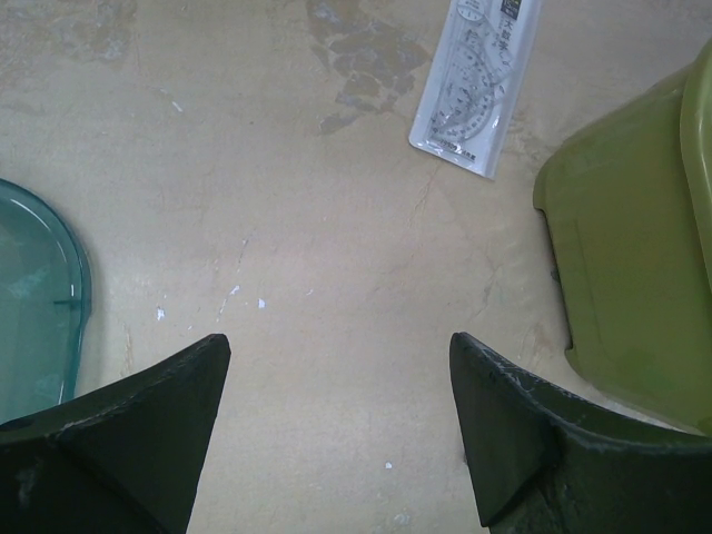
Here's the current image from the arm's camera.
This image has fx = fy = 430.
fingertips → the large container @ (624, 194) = 230 mm.
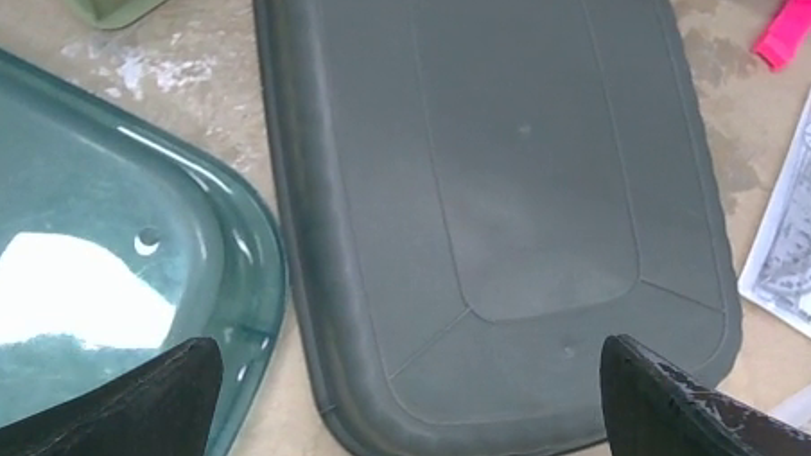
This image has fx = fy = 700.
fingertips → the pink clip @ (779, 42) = 446 mm.
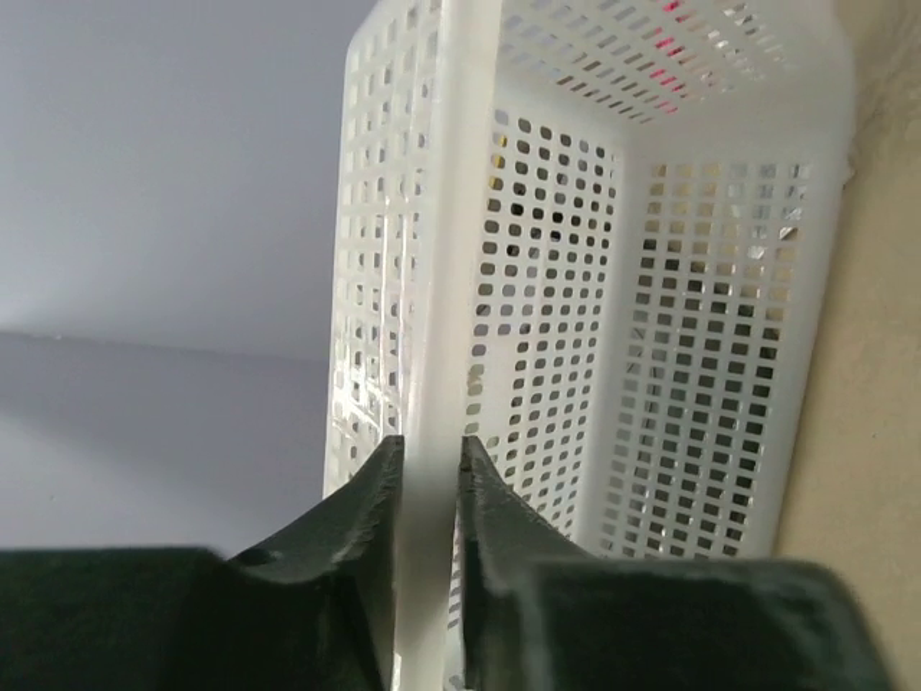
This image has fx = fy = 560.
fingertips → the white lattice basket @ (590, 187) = 187 mm.
